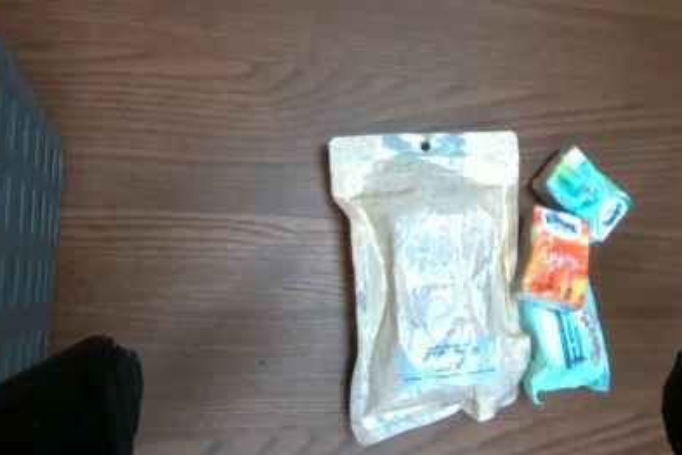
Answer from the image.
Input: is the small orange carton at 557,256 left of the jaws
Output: nope
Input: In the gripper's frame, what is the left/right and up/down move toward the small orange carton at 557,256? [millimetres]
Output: right: 127 mm, down: 182 mm
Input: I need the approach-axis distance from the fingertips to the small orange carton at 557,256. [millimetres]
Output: 299 mm
